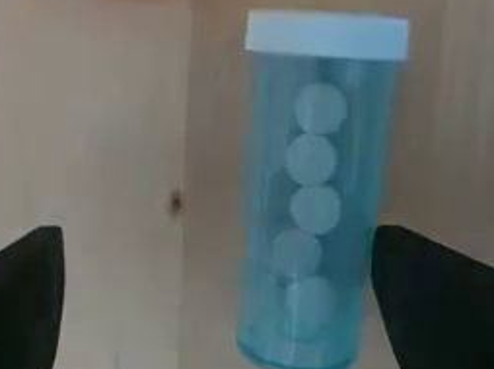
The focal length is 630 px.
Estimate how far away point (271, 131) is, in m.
0.103
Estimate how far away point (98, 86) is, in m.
0.130
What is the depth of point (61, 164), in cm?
13.4
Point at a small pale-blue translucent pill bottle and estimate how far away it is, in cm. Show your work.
Pixel: (317, 218)
Edge pixels: (248, 192), (380, 196)
Apparent size = √((380 − 248)² + (196 − 192)²) = 132 px
True size ≈ 2.2 cm
Distance = focal length × true size / apparent size = 630 × 2.2 / 132 = 10.5 cm
